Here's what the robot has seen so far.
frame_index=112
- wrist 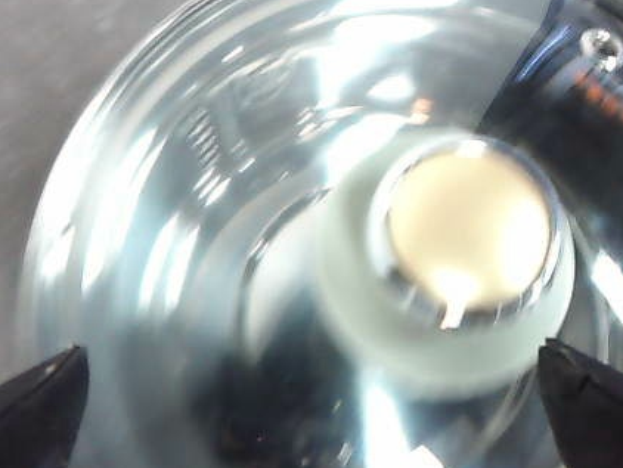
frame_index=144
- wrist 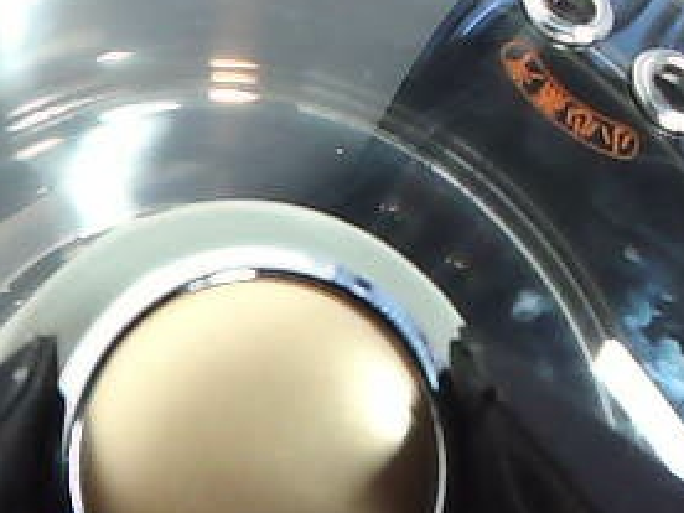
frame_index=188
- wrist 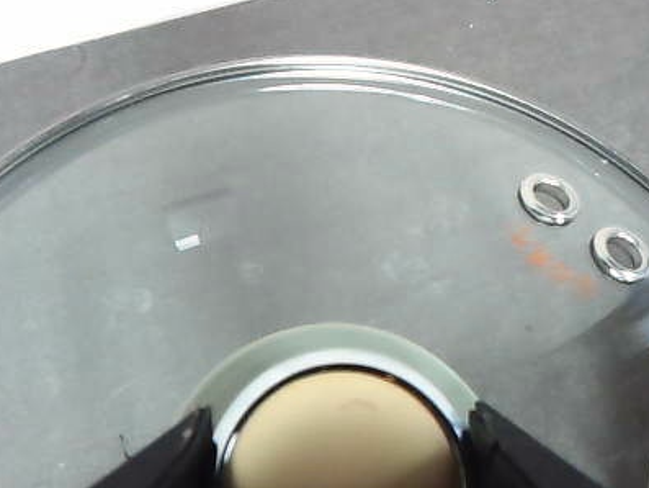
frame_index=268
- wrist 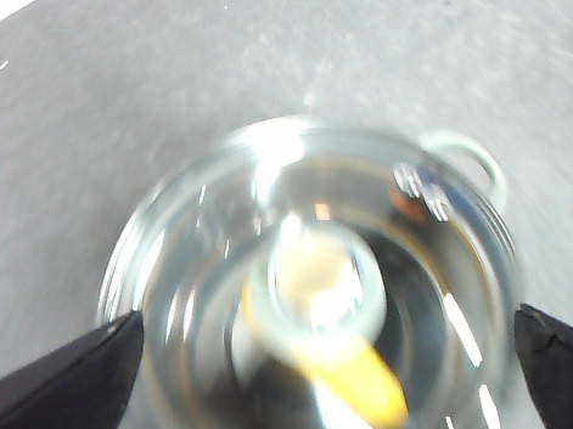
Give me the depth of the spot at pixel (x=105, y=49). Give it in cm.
57.2
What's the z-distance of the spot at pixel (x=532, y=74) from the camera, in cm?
52.9
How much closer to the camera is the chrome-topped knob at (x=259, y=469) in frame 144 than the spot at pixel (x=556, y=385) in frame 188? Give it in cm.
30.1
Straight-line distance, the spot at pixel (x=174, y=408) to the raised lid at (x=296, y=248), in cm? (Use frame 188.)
12.4
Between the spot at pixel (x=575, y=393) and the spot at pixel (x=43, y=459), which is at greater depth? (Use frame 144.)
spot at pixel (x=575, y=393)
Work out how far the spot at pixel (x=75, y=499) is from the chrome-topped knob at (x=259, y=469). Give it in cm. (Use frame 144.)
2.0
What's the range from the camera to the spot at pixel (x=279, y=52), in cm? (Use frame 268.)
55.5
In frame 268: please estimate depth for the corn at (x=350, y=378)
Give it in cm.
34.8
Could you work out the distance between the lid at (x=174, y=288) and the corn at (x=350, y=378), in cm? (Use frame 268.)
12.8
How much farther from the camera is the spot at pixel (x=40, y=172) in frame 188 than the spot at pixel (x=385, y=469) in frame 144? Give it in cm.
6.1
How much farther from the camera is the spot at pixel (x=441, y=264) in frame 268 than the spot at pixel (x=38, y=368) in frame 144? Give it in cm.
25.4
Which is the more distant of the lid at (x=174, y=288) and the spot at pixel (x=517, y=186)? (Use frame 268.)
spot at pixel (x=517, y=186)
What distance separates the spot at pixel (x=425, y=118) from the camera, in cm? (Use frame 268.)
51.7
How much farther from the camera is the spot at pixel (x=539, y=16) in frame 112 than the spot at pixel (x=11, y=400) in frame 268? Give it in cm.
14.7
